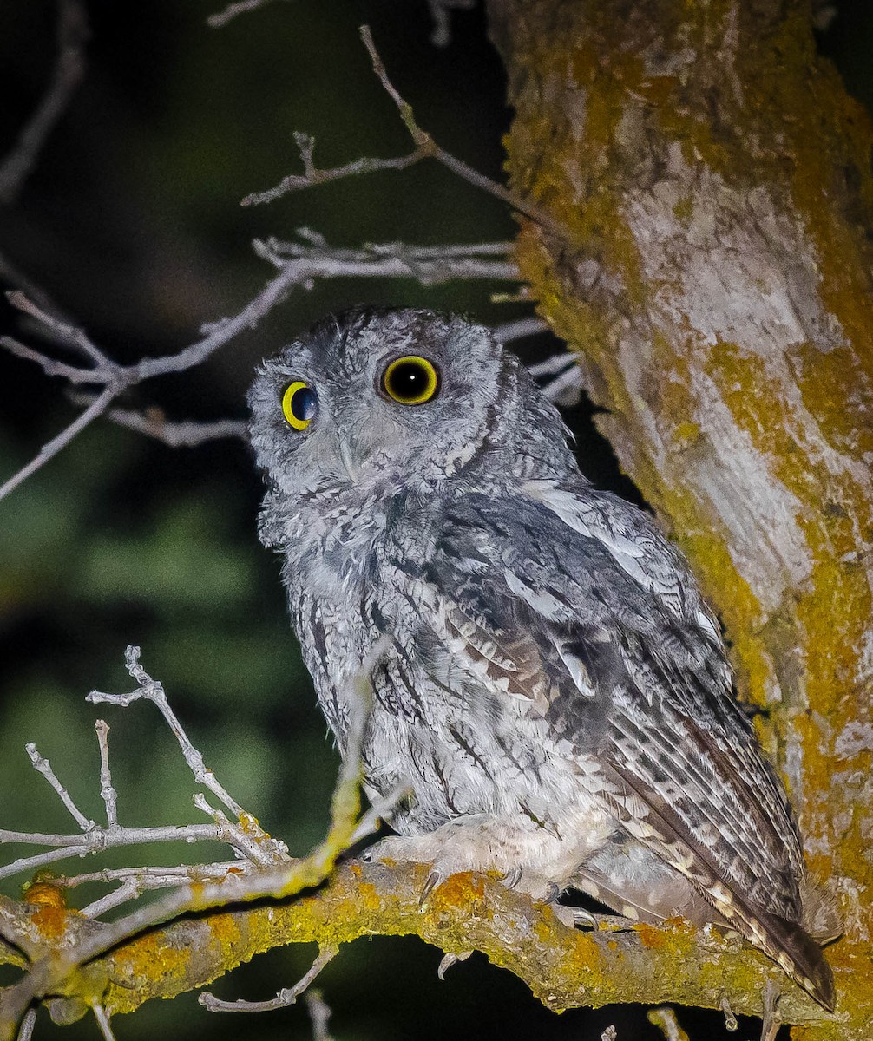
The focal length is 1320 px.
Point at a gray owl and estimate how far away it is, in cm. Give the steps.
Pixel: (515, 636)
Edge pixels: (296, 344), (827, 1005)
Apparent size = √((827 − 296)² + (1005 − 344)²) = 848 px
Real size ≈ 21.0 cm
Depth = focal length × real size / apparent size = 1320 × 21.0 / 848 = 32.7 cm
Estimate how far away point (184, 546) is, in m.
0.392
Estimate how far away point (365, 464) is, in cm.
34.2
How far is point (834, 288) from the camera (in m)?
0.344
